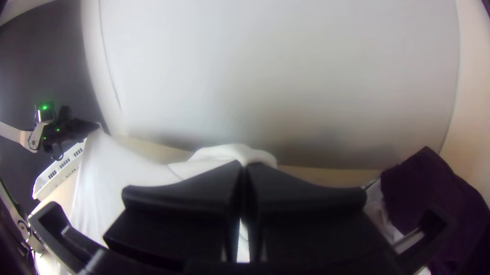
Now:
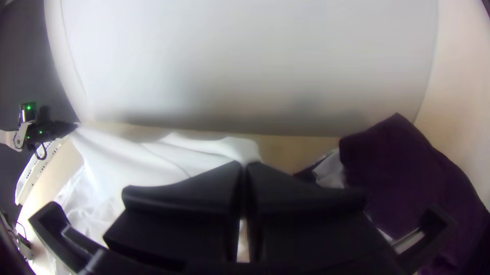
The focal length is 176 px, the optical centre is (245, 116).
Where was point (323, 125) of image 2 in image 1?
[360, 158]
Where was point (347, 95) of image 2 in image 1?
[384, 131]
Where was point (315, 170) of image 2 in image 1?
hidden
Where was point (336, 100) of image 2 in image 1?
[374, 135]
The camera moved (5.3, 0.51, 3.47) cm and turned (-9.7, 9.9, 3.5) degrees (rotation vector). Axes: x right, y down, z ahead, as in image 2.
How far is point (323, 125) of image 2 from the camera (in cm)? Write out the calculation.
Same point in image 1: (360, 158)
Lens distortion: too large to triangulate
Depth ~ 56.4 cm
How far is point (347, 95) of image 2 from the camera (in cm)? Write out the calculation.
Same point in image 1: (384, 131)
Lens distortion: too large to triangulate
Depth ~ 47.7 cm
